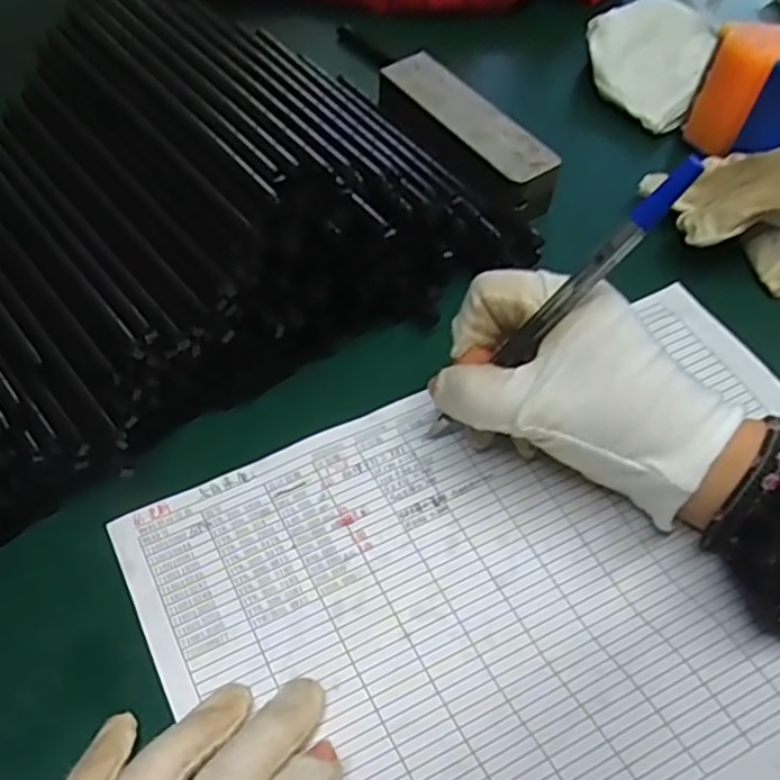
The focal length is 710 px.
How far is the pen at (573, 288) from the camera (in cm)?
26.4
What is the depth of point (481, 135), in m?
0.374
